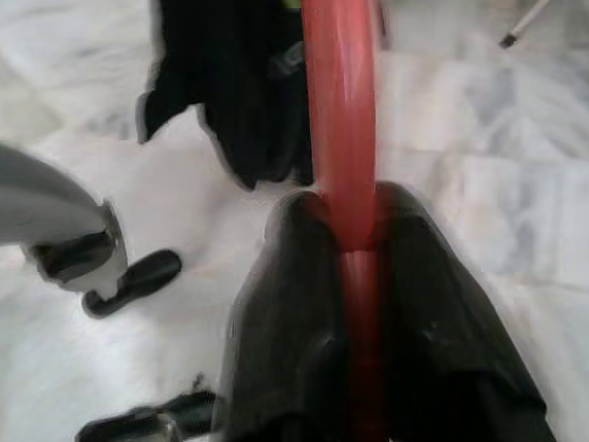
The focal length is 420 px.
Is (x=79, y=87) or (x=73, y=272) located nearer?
(x=73, y=272)

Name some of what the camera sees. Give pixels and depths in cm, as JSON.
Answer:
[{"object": "red bar", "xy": [341, 99], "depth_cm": 6.7}]

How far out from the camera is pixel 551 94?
3.140ft

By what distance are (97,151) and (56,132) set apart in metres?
0.109

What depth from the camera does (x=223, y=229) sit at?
2.778 feet

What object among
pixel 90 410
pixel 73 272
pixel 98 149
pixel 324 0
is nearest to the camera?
pixel 324 0

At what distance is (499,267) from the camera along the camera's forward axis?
843 millimetres

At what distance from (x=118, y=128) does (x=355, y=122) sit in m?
0.964

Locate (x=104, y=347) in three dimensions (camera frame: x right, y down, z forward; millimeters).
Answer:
(-348, 232, 771)

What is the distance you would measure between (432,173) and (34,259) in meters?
0.746

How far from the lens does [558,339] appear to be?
0.809 m

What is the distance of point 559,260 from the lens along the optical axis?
84.8 centimetres

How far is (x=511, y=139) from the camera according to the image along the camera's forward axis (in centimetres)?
92.3

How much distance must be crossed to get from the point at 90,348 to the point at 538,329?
0.855 m

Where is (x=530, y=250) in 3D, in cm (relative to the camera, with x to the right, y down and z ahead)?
(48.8, 6.2, 85.2)

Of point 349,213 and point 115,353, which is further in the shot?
point 115,353

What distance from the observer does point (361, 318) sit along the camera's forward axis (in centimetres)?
6.7

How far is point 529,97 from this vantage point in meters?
0.955
